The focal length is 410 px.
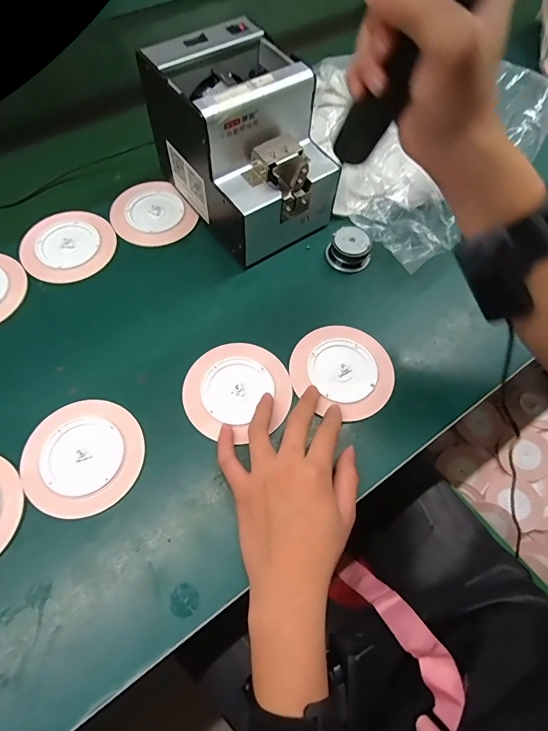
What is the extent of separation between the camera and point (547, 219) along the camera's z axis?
0.903 feet

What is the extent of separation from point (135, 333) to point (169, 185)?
0.671ft

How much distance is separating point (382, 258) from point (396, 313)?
67 mm

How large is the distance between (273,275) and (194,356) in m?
0.131

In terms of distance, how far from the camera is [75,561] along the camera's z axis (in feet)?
1.075

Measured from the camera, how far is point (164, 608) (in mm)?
317

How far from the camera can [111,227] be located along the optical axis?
477 mm

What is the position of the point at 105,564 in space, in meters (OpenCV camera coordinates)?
(-0.134, 0.158, 0.327)

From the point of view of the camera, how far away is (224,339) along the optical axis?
16.85 inches

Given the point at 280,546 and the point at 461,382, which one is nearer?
the point at 280,546

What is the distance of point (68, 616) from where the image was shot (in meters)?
0.312

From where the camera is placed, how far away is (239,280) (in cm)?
45.8

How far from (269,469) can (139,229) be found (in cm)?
32.0

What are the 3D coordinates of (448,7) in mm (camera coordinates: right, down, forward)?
(87, -179, 206)

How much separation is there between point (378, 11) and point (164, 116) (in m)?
0.268

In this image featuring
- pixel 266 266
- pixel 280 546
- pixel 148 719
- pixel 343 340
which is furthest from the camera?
pixel 148 719

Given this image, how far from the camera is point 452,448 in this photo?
0.834 meters

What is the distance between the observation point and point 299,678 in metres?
0.272

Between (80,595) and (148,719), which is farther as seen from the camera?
(148,719)

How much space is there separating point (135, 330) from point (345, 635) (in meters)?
0.334

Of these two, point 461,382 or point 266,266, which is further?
point 266,266

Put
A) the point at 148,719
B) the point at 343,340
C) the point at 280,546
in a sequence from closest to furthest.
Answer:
the point at 280,546, the point at 343,340, the point at 148,719

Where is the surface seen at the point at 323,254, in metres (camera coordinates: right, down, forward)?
(0.057, -0.128, 0.475)
